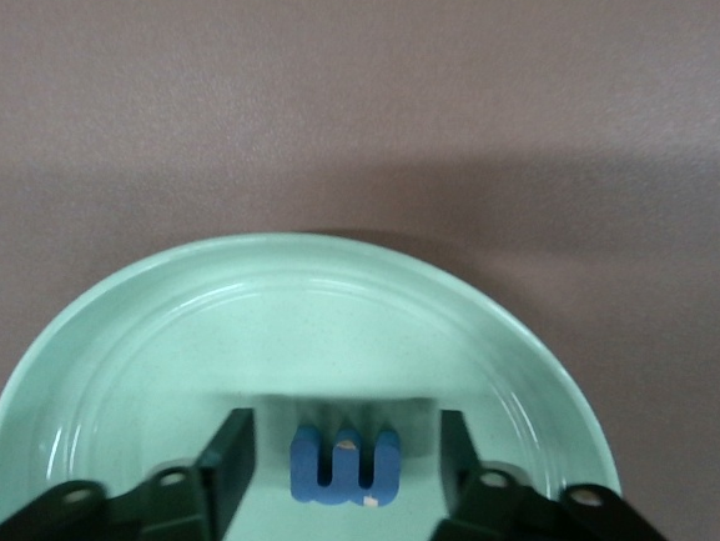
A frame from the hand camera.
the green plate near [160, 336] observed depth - 6.4 in
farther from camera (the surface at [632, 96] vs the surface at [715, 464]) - the surface at [715, 464]
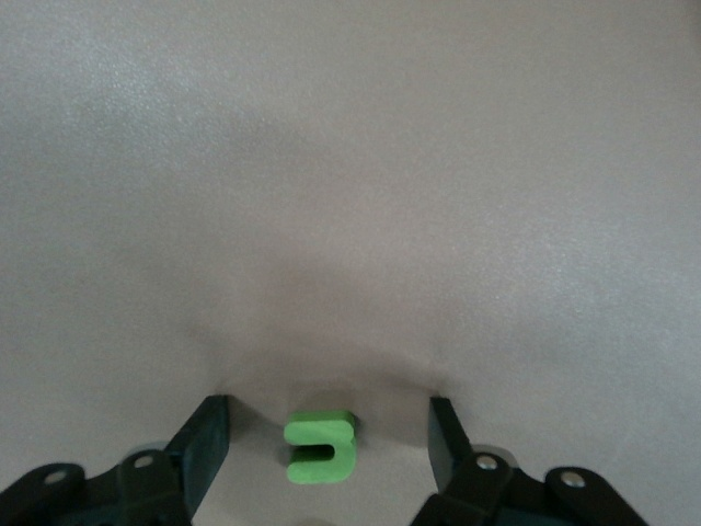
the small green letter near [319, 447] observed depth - 6.0 in
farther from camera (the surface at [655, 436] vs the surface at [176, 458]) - the surface at [655, 436]
